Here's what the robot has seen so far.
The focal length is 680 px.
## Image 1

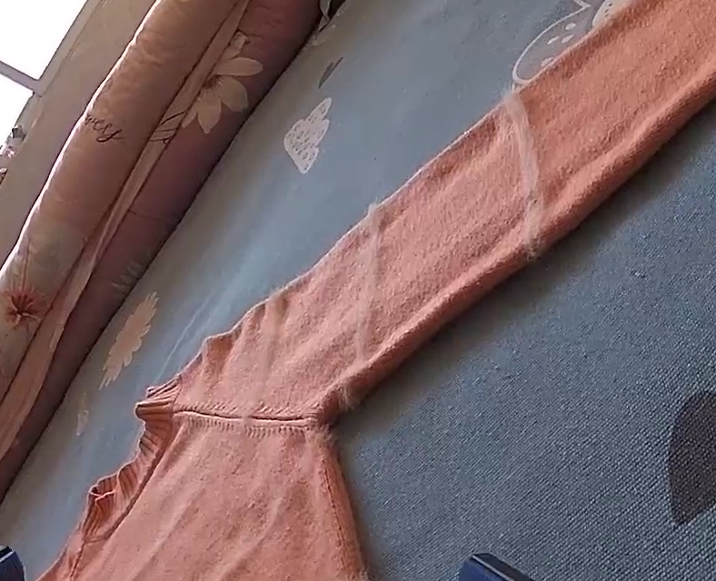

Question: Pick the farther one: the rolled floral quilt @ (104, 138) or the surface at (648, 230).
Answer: The rolled floral quilt @ (104, 138).

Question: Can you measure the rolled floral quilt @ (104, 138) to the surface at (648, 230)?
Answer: 0.867 meters.

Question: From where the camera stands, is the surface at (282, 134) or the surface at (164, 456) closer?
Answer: The surface at (164, 456).

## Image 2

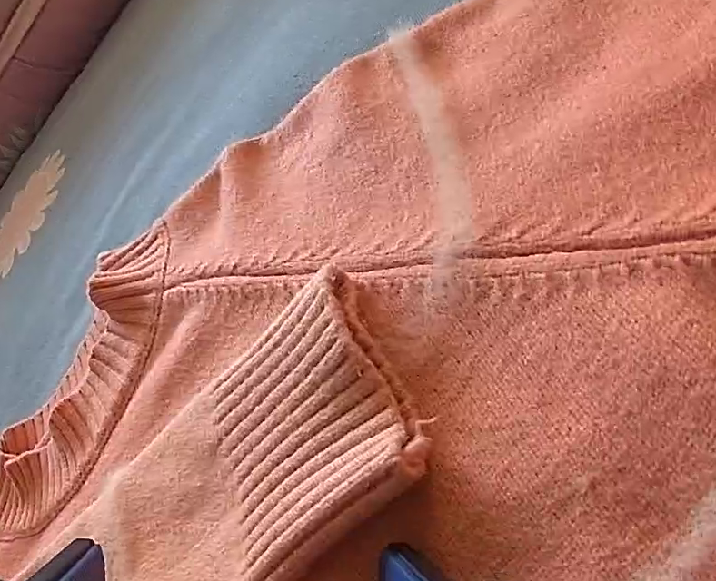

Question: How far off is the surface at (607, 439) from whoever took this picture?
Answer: 0.124 meters.

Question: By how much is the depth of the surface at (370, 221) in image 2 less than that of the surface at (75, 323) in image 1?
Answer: 0.836 meters.

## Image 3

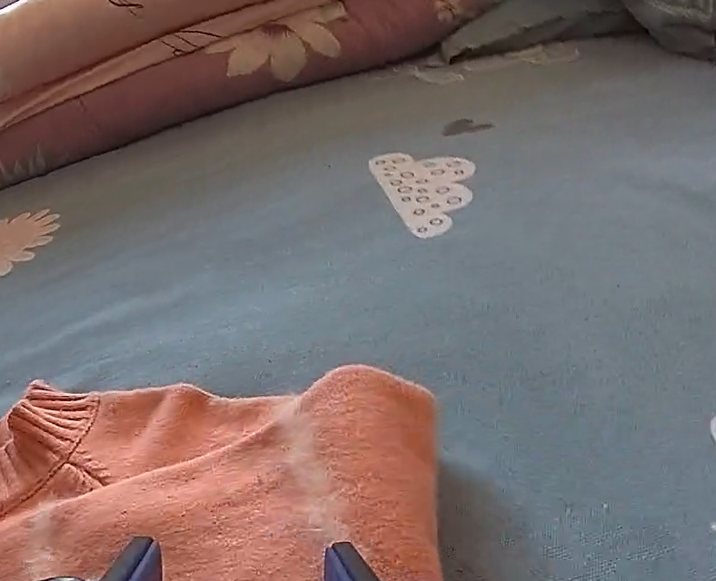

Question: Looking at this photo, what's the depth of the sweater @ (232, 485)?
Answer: 0.234 meters.

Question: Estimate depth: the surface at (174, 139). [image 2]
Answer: 0.360 meters.

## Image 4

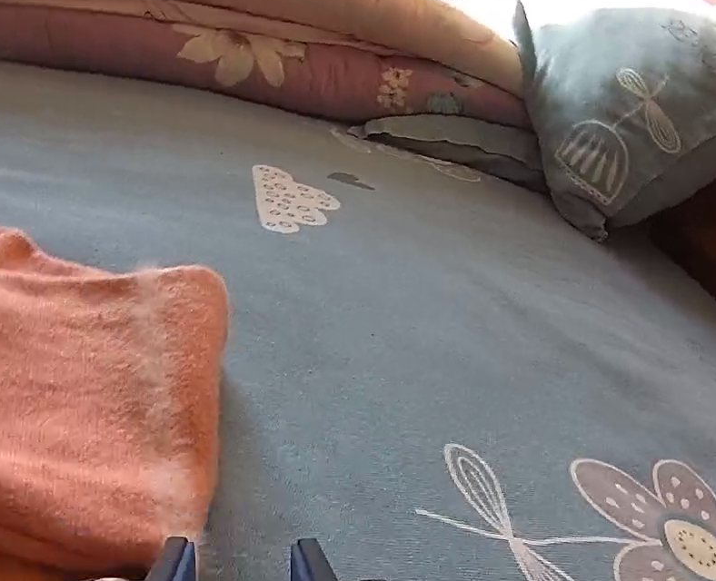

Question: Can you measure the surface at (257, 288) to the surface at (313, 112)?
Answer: 0.509 meters.

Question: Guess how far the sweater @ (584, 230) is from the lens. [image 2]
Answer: 0.148 meters.

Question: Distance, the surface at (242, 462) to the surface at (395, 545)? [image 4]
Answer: 0.066 meters.

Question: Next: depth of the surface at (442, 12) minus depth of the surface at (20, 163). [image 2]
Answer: -0.448 meters.

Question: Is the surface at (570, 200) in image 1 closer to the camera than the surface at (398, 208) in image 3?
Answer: Yes.

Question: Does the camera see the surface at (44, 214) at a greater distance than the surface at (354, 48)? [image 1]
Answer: Yes.

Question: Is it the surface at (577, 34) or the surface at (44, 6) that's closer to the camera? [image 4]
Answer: The surface at (44, 6).

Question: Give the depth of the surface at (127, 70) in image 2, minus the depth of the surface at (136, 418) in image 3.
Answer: 0.212 meters.

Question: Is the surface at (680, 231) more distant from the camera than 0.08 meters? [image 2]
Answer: Yes.

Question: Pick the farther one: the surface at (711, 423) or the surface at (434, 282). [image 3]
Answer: The surface at (434, 282).

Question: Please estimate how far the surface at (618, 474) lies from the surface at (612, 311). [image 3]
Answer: 0.100 meters.

